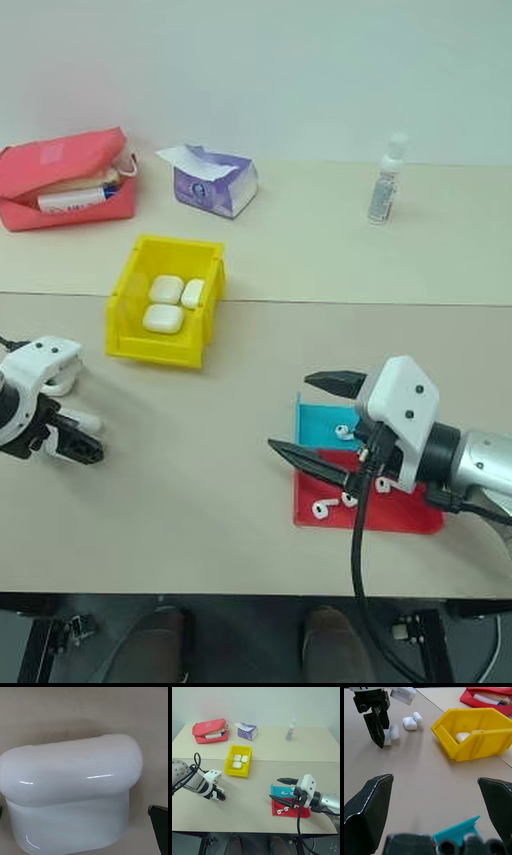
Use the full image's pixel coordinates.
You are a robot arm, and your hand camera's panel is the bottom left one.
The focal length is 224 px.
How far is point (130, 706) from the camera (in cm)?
9.2
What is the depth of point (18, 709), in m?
0.09
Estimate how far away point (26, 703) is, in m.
0.09
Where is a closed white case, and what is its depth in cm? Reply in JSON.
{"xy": [69, 793], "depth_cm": 8.0}
